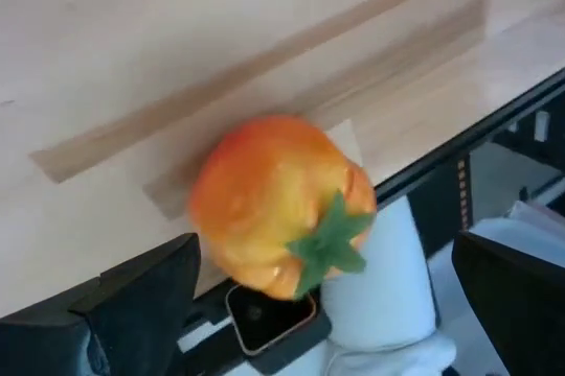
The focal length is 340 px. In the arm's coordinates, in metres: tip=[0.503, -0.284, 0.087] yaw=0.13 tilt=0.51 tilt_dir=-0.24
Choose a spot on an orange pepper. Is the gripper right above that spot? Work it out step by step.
Orange pepper: pixel (267, 204)
Going straight down, the gripper lands at: (302, 222)
Gap right in the picture ~ -0.011 m
Gap up in the picture ~ 0.008 m
Picture right, in the arm's axes = (cos(yaw), sin(yaw)) = (cos(0.13), sin(0.13)) = (0.992, 0.130)
Picture up, in the arm's axes = (-sin(yaw), cos(yaw)) = (-0.130, 0.992)
Move = gap right * picture right + gap up * picture up = -0.011 * (0.992, 0.130) + 0.008 * (-0.130, 0.992) = (-0.012, 0.007) m
New position = tip + move = (0.503, -0.284) + (-0.012, 0.007) = (0.491, -0.277) m
Length of the move = sqrt((-0.012)**2 + 0.007**2) = 0.014 m
Lined up (within 0.02 m)? 0.014 < 0.02, so yes
